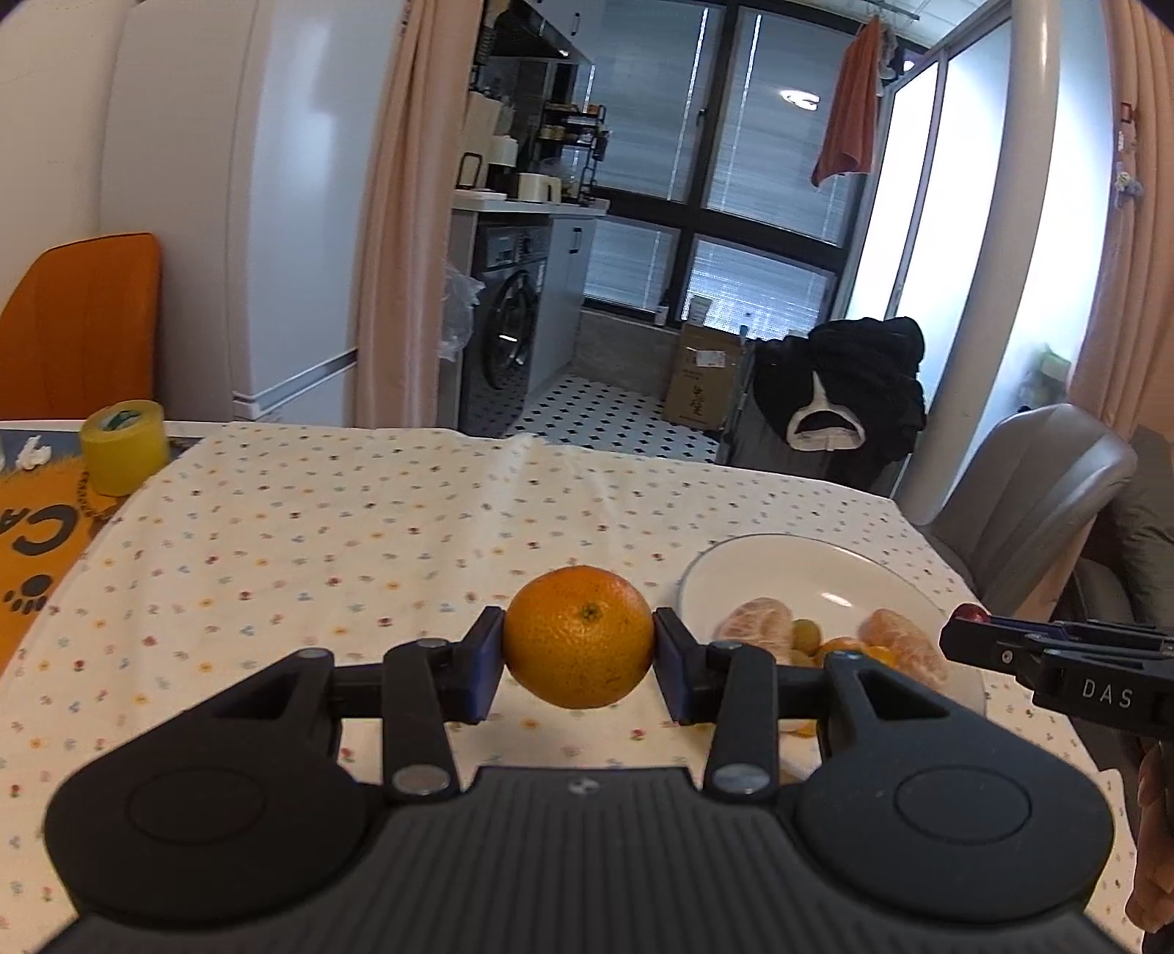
the white plate vs the small orange fruit near column 577, row 637 nearer camera: the small orange fruit
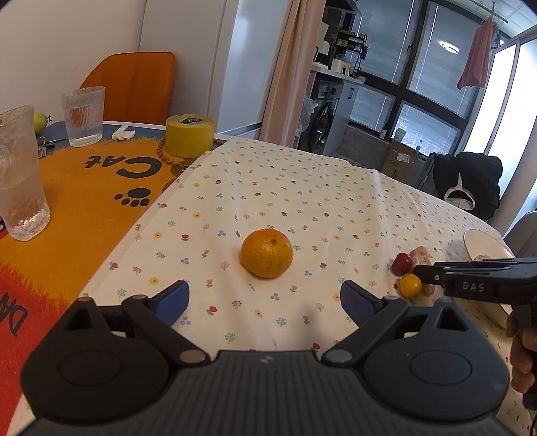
the red fruit near column 401, row 265 vs the whole orange near column 265, row 250 nearer camera: the whole orange
